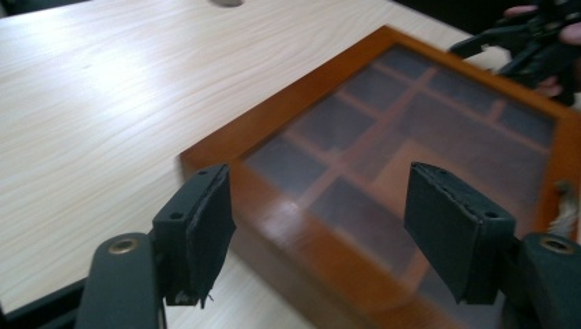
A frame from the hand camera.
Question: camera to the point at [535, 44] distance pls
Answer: That's 32.0 cm.

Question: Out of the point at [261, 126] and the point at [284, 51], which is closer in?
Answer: That would be the point at [261, 126].

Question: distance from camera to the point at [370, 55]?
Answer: Around 29.3 cm.

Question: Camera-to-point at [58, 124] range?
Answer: Roughly 26.6 cm from the viewpoint.

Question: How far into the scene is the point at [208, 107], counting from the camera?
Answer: The depth is 30.3 cm.

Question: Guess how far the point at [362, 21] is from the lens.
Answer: Looks like 47.8 cm.

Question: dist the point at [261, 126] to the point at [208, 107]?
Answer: It's about 11.5 cm.

